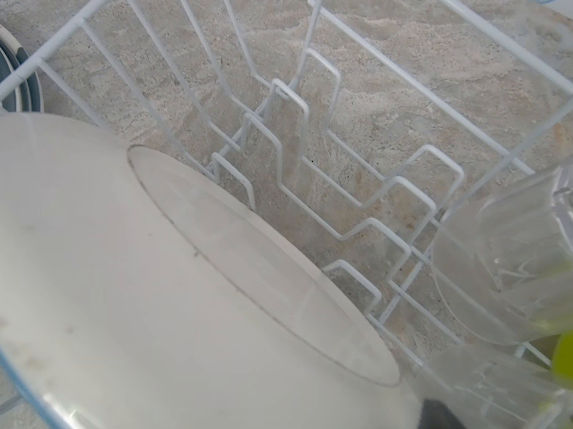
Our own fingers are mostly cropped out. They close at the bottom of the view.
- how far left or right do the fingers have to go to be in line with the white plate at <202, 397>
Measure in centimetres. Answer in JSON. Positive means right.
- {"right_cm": -1.4}
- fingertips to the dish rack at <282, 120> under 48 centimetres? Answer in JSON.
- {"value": true}
